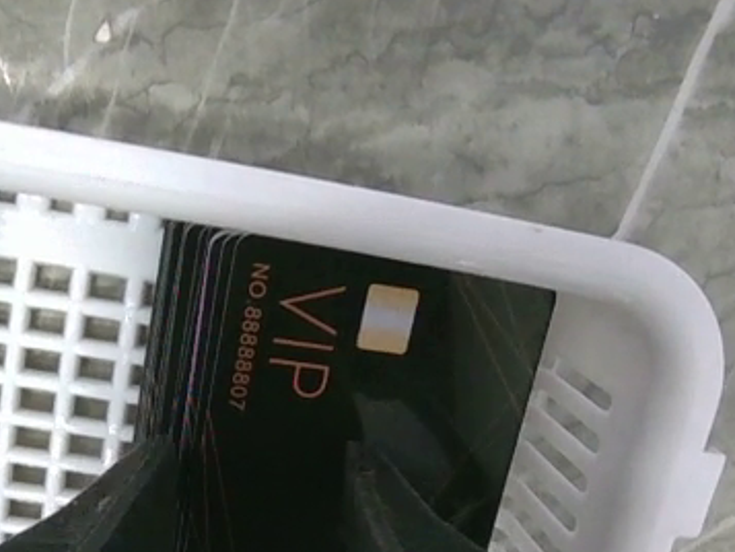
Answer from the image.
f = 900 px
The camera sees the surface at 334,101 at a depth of 0.16 m.
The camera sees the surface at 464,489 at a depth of 0.16 m.
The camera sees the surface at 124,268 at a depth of 0.15 m.
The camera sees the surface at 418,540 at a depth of 0.10 m.
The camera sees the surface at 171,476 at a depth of 0.14 m.
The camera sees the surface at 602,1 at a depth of 0.16 m.
